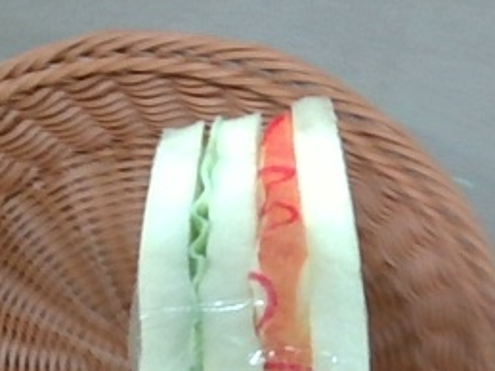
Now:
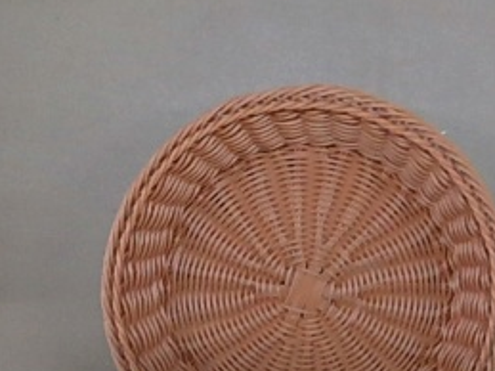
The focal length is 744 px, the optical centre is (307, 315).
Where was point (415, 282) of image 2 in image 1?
out of view
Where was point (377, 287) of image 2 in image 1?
out of view
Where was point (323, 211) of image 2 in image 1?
hidden
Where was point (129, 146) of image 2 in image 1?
out of view
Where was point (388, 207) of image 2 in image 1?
hidden
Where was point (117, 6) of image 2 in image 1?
out of view
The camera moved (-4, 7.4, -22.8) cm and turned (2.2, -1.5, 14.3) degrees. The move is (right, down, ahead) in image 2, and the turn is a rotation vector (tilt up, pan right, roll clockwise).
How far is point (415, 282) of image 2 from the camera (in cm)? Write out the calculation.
Match in image 1: out of view, so can't triangulate
Estimated depth ≈ 57.0 cm
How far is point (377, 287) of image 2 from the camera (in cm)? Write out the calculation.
Match in image 1: out of view, so can't triangulate
Estimated depth ≈ 57.1 cm
